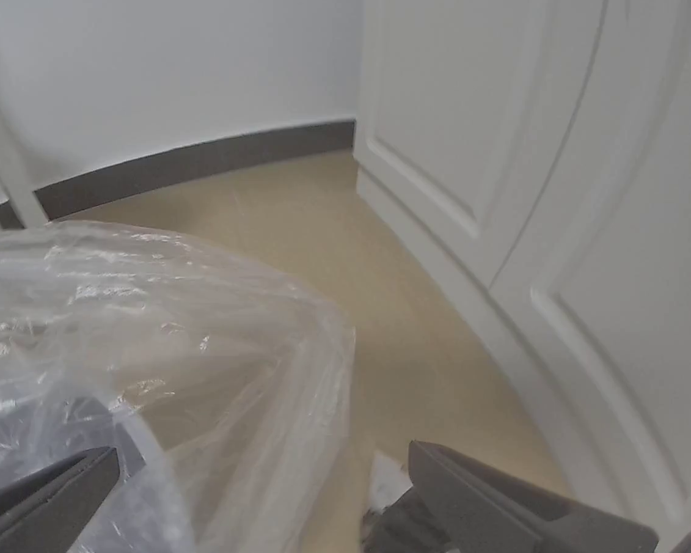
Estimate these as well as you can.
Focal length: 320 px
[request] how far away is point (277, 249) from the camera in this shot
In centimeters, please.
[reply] 56.7 cm
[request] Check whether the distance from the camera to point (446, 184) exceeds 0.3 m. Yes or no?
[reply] yes
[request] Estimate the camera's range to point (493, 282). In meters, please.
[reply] 0.417 m
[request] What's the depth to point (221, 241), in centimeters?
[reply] 56.7 cm
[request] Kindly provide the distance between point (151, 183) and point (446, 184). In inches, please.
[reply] 25.8 in
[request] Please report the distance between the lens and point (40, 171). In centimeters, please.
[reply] 48.9 cm
